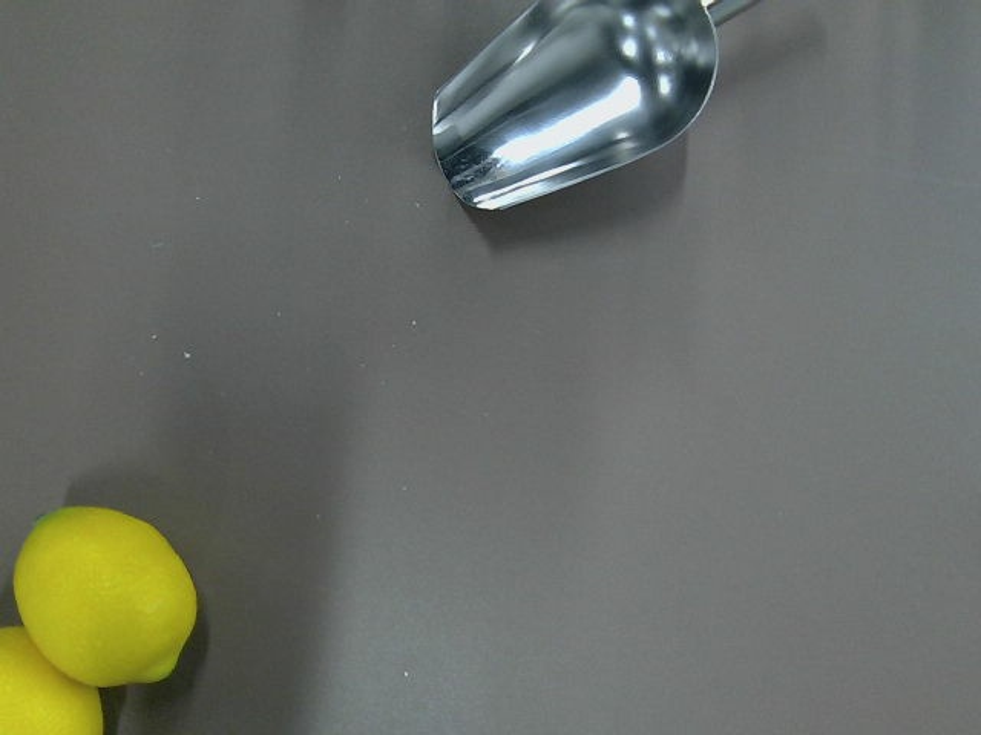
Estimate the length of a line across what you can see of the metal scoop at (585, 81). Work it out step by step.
Actual size ≈ 14.8 cm
Endpoints: (433, 139), (715, 33)
Size in the image = √((715 − 433)² + (139 − 33)²) = 301 px
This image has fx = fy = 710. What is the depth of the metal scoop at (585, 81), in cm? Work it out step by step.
Depth = focal length × actual size ÷ size in the image = 710 × 14.8 ÷ 301 = 34.9 cm
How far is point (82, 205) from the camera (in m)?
0.369
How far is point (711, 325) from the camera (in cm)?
38.2
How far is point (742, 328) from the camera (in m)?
0.383
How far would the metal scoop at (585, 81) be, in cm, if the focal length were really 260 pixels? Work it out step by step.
Depth = focal length × actual size ÷ size in the image = 260 × 14.8 ÷ 301 = 12.8 cm
